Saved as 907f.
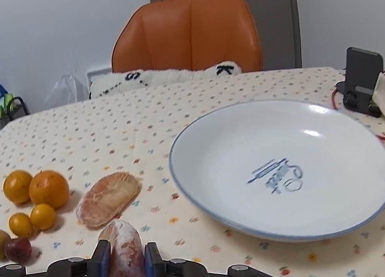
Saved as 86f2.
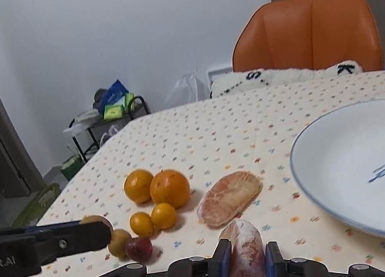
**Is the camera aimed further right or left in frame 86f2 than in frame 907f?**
Left.

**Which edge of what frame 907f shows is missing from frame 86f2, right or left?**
Right.

